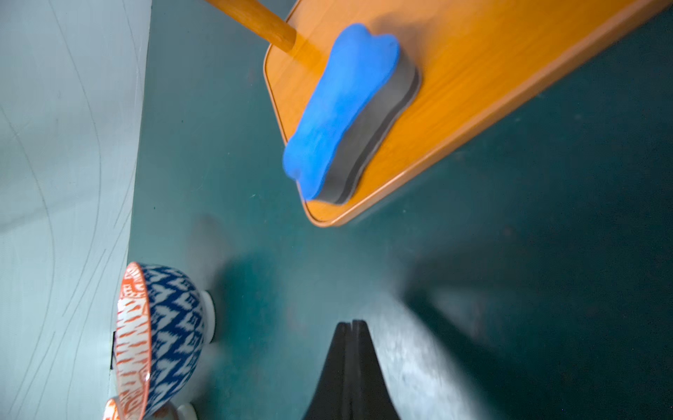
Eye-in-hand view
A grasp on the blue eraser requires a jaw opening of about 3.8 cm.
